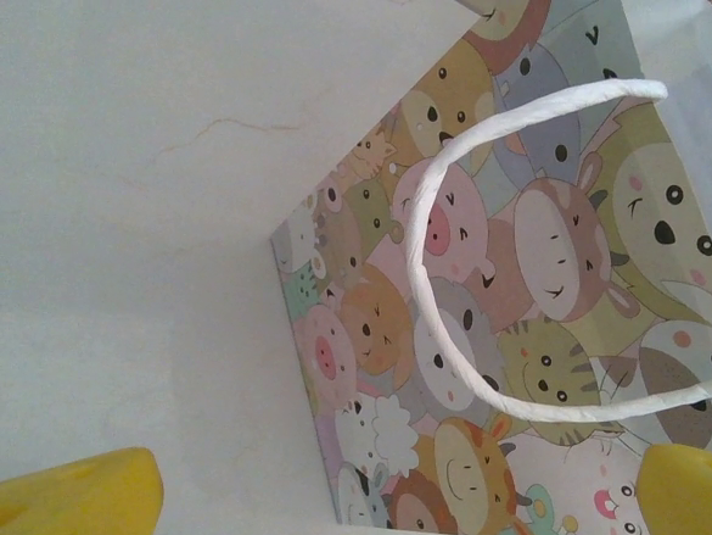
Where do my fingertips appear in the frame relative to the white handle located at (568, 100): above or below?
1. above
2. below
2
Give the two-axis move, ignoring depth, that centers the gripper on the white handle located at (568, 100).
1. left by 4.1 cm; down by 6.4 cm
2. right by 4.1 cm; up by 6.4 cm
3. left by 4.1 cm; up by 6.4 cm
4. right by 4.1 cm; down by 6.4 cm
2
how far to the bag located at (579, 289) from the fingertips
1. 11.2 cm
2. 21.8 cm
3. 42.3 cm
1
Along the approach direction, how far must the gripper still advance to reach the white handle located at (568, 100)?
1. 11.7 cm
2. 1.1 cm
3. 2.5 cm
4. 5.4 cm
4
